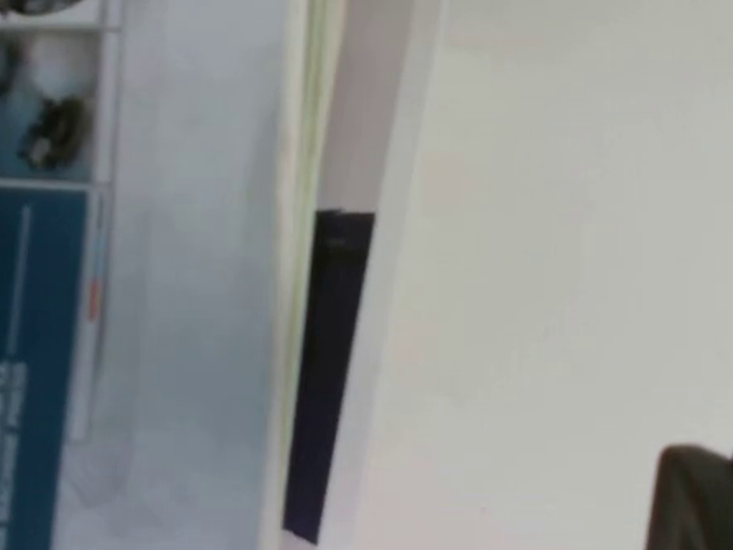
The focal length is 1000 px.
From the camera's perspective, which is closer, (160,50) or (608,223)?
(160,50)

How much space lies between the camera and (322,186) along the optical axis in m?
0.269

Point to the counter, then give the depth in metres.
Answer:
[628, 165], 0.311 metres

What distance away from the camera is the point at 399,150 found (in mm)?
269

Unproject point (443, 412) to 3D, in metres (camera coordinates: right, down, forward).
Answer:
(0.023, 0.041, 0.302)

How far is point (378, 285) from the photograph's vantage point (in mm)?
264

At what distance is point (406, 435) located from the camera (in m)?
0.302

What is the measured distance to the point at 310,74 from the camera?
0.630ft

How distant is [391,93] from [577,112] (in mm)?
73

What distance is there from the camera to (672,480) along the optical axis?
0.112 m

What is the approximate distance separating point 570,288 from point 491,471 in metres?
0.060

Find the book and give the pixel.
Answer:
(51, 247)

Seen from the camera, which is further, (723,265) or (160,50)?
(723,265)

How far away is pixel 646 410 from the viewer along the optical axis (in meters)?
0.298

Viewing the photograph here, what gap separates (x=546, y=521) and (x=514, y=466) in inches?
0.69

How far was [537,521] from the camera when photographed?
295 mm

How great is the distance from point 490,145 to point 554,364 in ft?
0.232

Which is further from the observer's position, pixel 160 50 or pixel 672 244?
pixel 672 244

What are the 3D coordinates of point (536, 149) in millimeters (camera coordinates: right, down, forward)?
(53, -39, 313)
